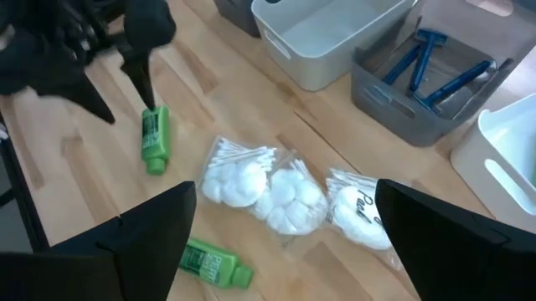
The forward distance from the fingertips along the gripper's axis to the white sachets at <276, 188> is 186 mm.
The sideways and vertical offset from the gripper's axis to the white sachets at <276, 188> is 1 mm to the right and 99 mm down.
